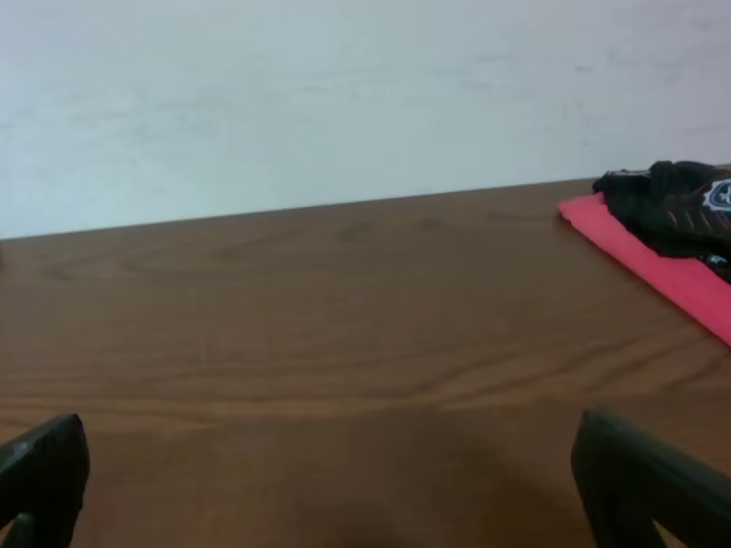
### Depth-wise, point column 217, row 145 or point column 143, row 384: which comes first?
point column 143, row 384

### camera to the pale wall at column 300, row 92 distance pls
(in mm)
around 529 millimeters

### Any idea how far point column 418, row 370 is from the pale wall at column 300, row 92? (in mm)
around 338 millimeters

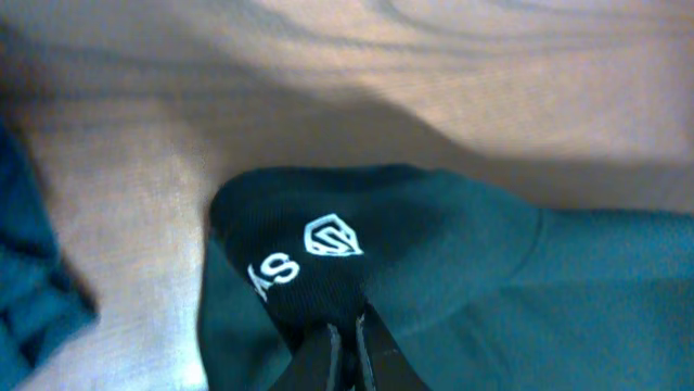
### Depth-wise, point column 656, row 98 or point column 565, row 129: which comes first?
point column 565, row 129

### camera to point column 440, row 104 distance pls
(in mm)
around 244 millimeters

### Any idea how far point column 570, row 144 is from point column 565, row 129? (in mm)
around 15 millimeters

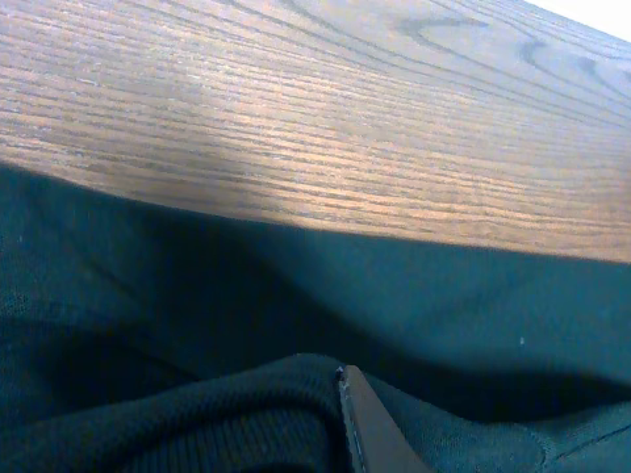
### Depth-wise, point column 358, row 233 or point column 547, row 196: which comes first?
point column 358, row 233

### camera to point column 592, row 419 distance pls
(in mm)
around 223 millimeters

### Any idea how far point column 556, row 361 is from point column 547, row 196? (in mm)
around 127 millimeters

